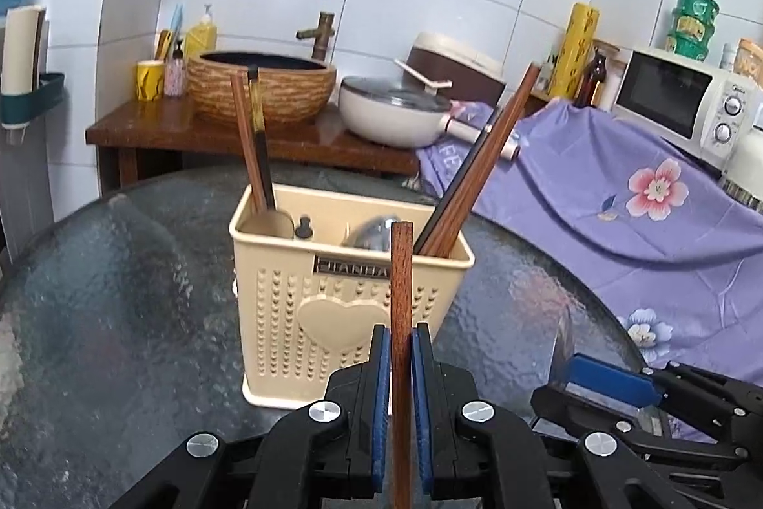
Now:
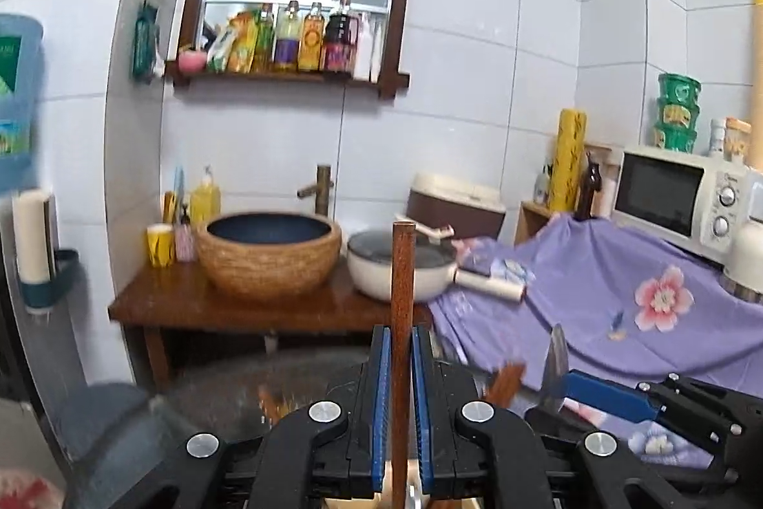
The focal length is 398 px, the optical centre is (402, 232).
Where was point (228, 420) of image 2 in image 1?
[190, 215]
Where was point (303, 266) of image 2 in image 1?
[293, 92]
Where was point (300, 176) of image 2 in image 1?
[302, 21]
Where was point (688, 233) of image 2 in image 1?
[689, 134]
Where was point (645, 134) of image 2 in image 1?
[656, 40]
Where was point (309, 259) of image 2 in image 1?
[300, 86]
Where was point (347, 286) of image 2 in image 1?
[336, 127]
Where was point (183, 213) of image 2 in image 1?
[177, 48]
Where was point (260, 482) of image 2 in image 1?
on the gripper
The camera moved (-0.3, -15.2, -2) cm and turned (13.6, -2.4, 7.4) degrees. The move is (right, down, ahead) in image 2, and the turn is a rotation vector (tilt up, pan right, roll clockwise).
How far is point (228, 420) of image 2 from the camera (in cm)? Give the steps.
Match in image 1: (190, 215)
Lens distortion: too large to triangulate
Depth by eye ≈ 50.6 cm
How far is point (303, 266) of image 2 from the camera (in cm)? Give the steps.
Match in image 1: (293, 92)
Lens distortion: too large to triangulate
Depth by eye ≈ 89.7 cm
